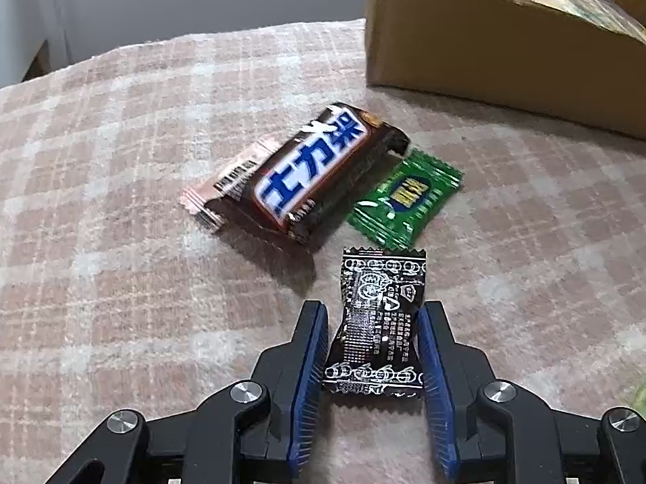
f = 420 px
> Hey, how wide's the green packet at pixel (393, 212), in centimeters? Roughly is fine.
2 centimeters.
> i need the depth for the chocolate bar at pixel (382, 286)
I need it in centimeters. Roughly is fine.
13 centimeters.
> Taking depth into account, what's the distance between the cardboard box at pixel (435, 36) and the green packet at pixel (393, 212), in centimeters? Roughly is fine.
9 centimeters.
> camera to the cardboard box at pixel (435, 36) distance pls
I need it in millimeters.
179 millimeters.
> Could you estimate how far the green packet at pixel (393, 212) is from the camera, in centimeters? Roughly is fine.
15 centimeters.
